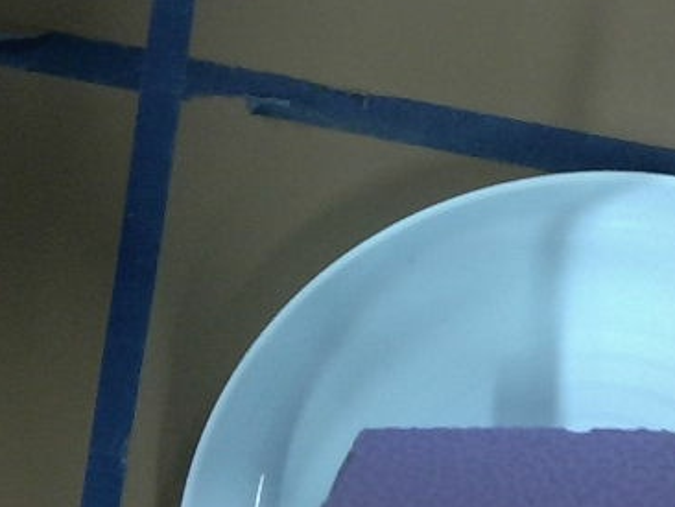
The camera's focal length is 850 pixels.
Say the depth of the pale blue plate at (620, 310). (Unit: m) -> 0.192
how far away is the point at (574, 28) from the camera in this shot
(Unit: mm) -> 188
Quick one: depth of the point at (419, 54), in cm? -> 19.5
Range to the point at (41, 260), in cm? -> 21.7
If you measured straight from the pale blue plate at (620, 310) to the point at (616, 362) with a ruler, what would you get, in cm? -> 1.2
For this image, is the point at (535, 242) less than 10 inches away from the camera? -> yes
